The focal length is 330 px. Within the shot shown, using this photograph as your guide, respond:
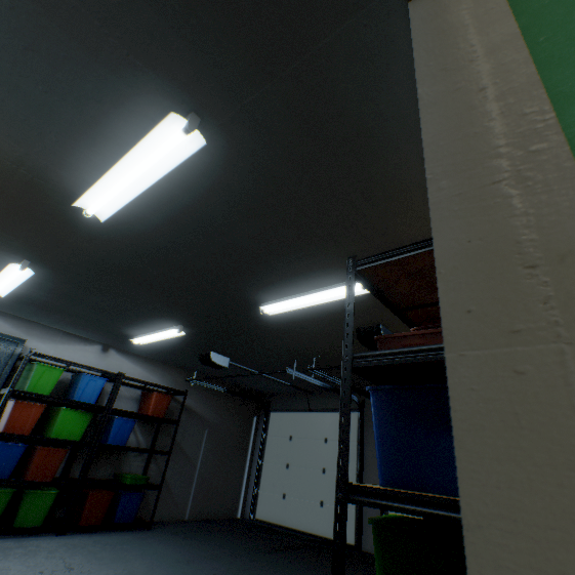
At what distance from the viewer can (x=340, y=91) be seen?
54.1 inches

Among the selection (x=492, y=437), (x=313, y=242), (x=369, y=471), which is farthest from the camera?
(x=369, y=471)

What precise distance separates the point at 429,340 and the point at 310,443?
6.06m

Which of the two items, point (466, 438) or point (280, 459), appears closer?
point (466, 438)

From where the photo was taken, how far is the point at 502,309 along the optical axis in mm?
416

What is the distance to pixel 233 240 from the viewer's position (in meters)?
2.46

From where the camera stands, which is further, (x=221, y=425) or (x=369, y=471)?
(x=221, y=425)

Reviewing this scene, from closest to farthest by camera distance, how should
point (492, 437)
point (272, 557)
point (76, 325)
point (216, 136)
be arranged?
point (492, 437) < point (216, 136) < point (272, 557) < point (76, 325)

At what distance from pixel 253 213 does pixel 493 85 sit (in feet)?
5.54

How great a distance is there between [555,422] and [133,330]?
5.09 meters

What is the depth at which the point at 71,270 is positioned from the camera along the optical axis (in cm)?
328

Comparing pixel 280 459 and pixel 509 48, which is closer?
pixel 509 48

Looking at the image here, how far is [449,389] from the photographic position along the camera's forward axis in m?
0.42

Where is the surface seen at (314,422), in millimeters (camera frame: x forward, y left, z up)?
(6770, -561, -2775)

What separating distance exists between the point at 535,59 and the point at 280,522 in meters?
7.50

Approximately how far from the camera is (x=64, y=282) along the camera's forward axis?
3567 mm

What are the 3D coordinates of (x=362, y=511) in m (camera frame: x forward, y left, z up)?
(5.46, -1.25, -3.72)

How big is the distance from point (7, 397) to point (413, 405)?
485cm

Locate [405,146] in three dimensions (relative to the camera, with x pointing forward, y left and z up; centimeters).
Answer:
(156, -57, 69)

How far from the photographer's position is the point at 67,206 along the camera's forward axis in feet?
7.78

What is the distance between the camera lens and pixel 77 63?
144 cm

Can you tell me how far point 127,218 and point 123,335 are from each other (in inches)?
126

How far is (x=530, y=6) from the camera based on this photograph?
0.98m
